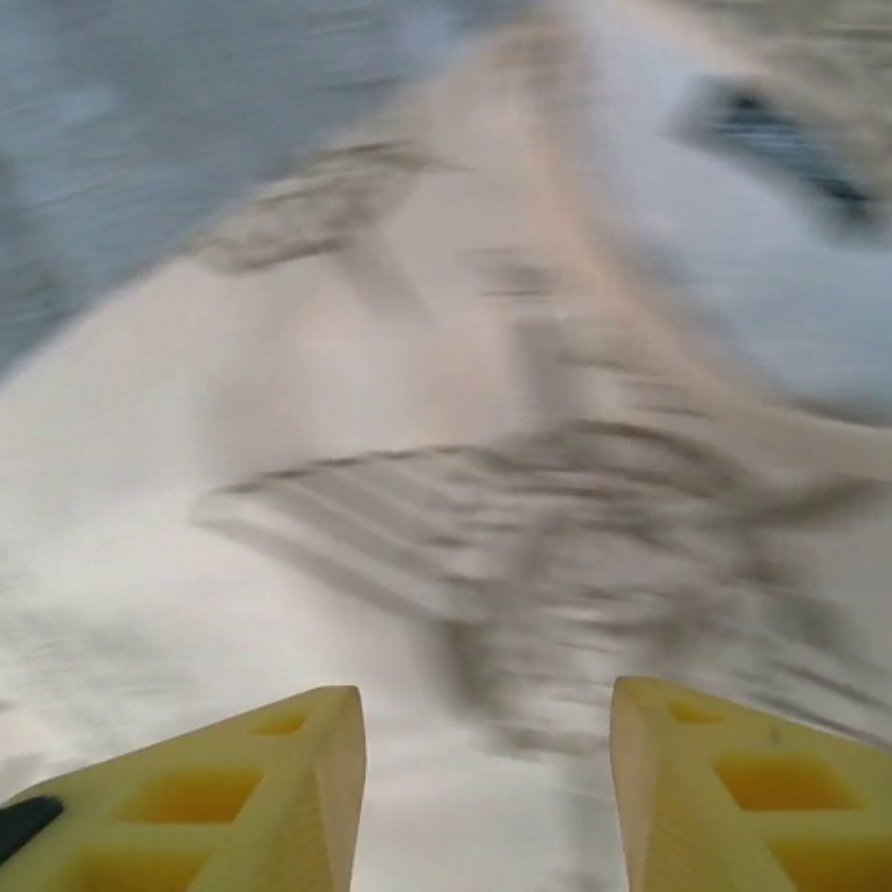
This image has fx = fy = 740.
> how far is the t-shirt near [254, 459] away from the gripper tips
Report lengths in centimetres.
My estimate: 12 cm.
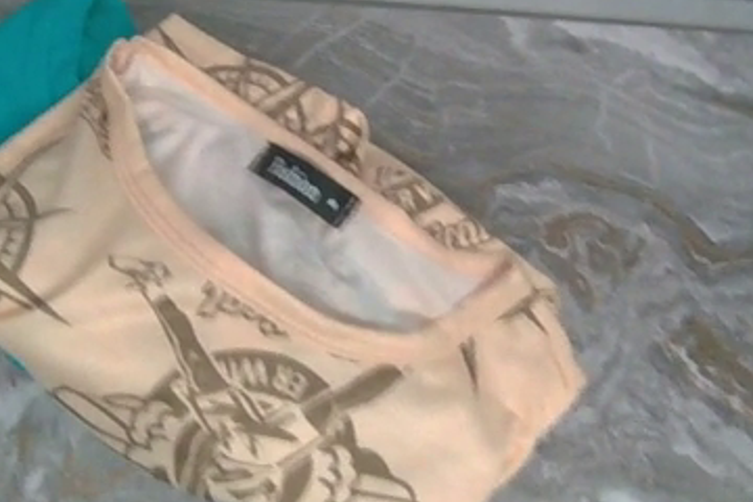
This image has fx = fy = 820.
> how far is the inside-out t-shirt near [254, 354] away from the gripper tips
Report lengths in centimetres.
My estimate: 21 cm.
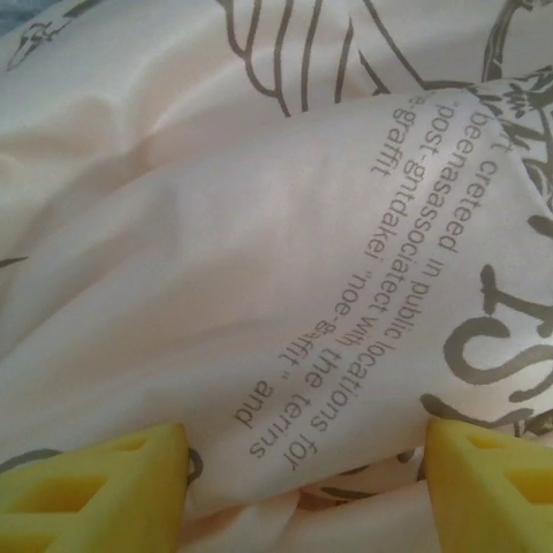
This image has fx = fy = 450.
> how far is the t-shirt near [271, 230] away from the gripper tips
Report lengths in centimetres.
My estimate: 5 cm.
